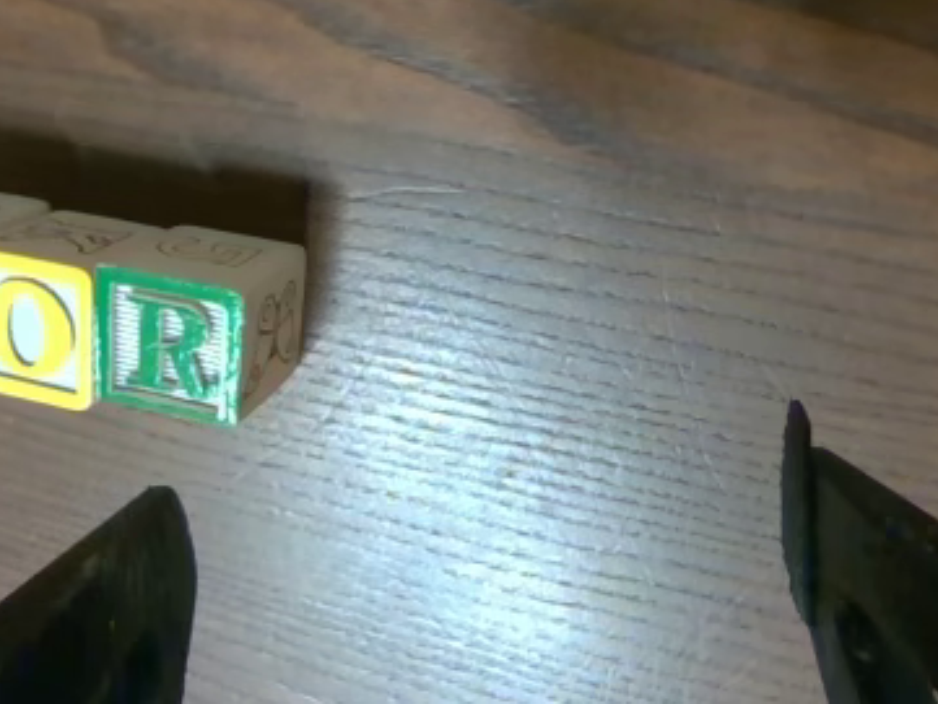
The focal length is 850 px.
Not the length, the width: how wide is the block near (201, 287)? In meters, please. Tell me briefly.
In reality, the block near (201, 287) is 0.040 meters wide.
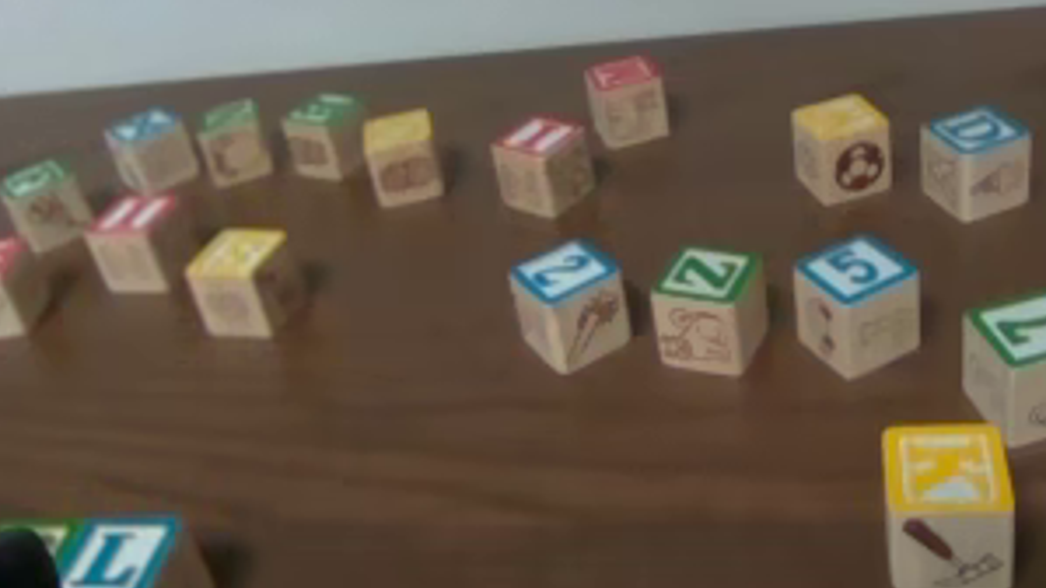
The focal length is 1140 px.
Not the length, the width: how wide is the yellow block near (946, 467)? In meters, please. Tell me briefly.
In reality, the yellow block near (946, 467) is 0.029 meters wide.
